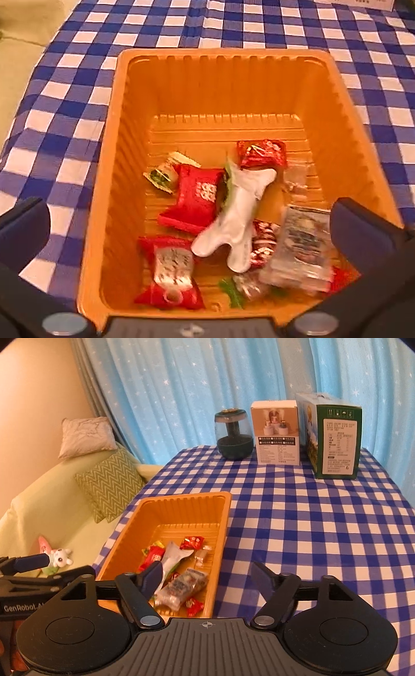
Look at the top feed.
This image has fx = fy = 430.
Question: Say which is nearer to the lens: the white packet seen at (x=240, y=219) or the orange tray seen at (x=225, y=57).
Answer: The white packet.

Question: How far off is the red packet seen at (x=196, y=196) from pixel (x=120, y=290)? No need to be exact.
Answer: 10 cm.

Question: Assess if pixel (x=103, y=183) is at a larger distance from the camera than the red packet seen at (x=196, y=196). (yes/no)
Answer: No.

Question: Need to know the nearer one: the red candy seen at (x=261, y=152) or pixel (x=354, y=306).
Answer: Pixel (x=354, y=306).

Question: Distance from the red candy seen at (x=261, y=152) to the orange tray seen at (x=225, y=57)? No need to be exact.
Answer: 10 cm.

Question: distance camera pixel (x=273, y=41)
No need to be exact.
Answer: 54 cm.

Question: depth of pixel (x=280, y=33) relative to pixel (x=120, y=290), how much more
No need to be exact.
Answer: 27 cm.

